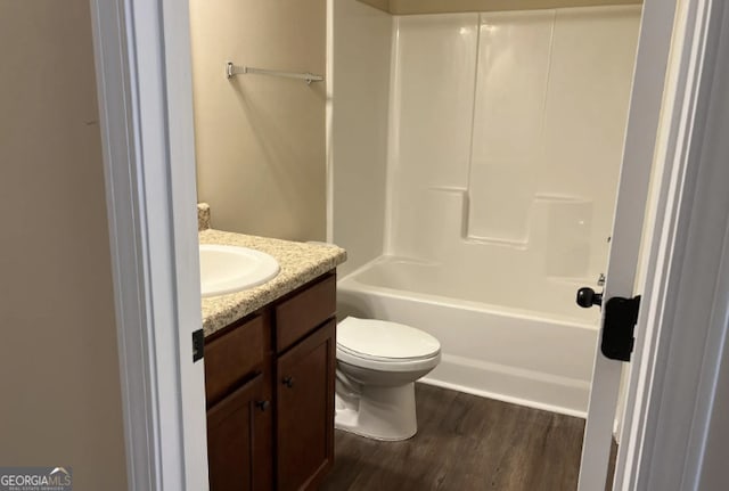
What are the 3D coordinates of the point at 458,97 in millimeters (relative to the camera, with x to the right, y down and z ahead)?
(563, -886, 3258)

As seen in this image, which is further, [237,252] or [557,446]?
[557,446]

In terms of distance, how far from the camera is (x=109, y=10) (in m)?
0.71

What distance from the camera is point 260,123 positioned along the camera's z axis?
220cm

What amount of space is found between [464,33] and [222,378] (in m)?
2.62

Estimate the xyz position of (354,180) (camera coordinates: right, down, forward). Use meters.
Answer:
(-0.05, -0.36, 3.05)

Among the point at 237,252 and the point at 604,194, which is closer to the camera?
the point at 237,252

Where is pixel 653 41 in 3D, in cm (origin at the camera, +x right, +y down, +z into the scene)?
(38, -27, 72)

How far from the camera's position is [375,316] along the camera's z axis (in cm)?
286

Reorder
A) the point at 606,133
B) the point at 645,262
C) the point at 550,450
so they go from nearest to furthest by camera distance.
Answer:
the point at 645,262
the point at 550,450
the point at 606,133

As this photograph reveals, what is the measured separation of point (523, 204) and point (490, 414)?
51.3 inches

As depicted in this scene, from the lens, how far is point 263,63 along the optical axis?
85.1 inches

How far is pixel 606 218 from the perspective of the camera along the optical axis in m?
3.05

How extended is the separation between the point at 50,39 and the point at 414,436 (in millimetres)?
1984

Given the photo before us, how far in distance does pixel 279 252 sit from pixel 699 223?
4.14ft

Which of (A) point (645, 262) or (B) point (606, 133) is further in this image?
(B) point (606, 133)

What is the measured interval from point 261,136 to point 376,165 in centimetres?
124

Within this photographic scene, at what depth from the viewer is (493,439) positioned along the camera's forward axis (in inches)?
91.0

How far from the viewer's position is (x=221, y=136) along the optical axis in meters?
2.03

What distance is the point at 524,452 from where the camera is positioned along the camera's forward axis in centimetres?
222

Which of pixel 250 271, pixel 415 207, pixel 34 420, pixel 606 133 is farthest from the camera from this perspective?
pixel 415 207

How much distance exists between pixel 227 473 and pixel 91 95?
91 centimetres

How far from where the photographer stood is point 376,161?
3.34m
